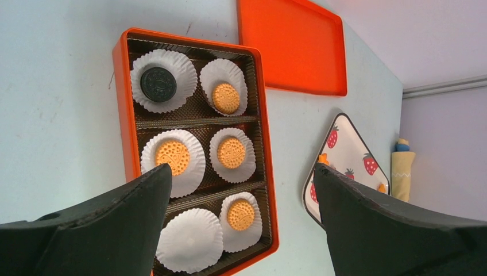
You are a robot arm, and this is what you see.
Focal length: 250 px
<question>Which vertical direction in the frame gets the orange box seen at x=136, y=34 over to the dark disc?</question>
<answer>down</answer>
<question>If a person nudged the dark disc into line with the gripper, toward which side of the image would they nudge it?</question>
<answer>right</answer>
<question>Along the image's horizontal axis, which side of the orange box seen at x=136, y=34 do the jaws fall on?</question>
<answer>right</answer>
